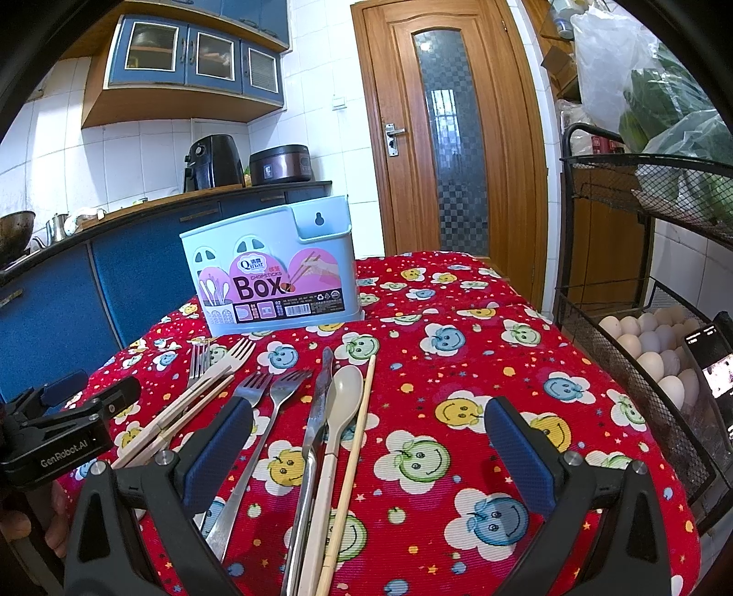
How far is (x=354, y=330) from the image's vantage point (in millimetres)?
261

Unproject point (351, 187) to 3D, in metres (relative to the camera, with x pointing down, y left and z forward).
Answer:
(-0.706, 0.089, 1.401)

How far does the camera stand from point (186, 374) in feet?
0.781

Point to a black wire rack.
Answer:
[642,330]

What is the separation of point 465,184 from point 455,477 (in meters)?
1.392

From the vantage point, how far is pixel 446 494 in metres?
0.113

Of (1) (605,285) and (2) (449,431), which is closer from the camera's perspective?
(2) (449,431)

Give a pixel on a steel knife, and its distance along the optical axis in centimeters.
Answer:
(316, 412), 17.8 centimeters

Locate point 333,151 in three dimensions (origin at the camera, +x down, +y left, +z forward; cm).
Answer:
(-90.9, 18.5, 132.9)

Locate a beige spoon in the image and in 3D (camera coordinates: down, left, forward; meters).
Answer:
[341, 412], at (0.059, 0.016, 0.170)

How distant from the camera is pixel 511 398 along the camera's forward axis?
15.5 cm

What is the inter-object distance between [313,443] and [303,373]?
3.13 inches

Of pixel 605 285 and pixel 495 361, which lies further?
pixel 605 285

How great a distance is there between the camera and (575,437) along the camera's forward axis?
114 mm

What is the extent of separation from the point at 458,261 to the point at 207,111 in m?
1.454

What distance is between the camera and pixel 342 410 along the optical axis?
0.171m

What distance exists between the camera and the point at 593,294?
2.386 ft

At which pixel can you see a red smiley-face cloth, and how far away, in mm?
(481,390), 170 mm

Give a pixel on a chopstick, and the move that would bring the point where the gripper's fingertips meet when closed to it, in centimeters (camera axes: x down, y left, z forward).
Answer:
(358, 435), offset (3.1, 0.7, 2.5)

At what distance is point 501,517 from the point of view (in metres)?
0.093

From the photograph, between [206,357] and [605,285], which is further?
[605,285]

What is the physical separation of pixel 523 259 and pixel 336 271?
4.311 ft
